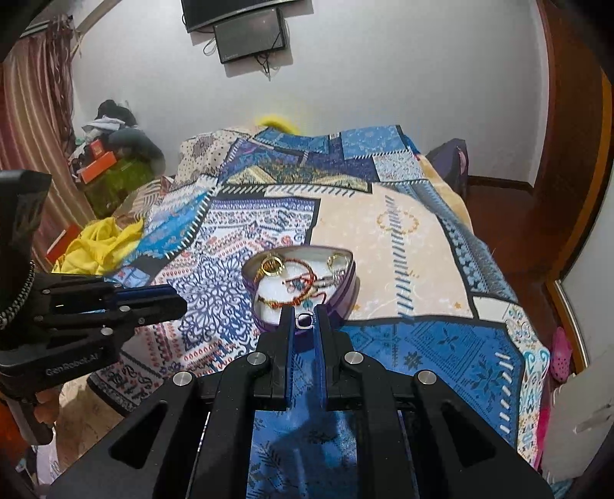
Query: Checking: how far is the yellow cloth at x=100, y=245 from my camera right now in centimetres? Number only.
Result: 51.3
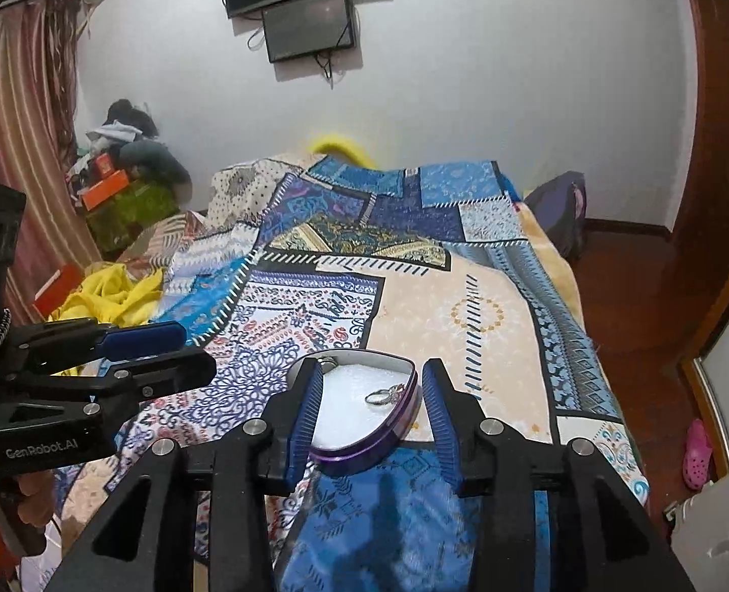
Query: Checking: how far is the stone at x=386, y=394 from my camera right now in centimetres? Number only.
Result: 22.0
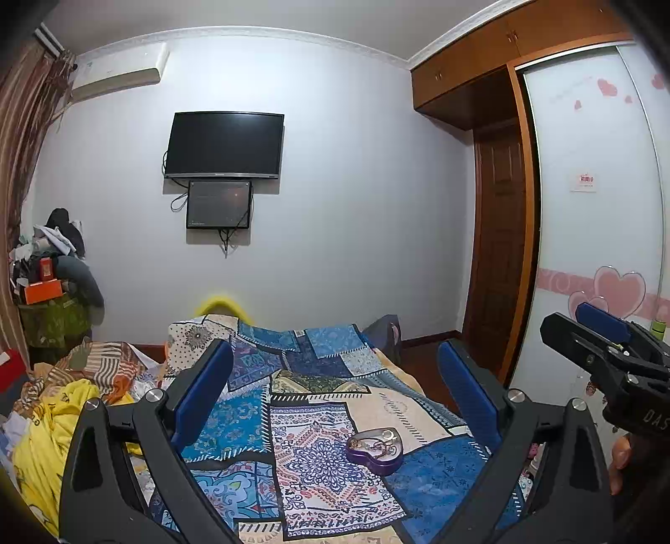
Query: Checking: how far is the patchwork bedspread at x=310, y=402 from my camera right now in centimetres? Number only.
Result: 51.2
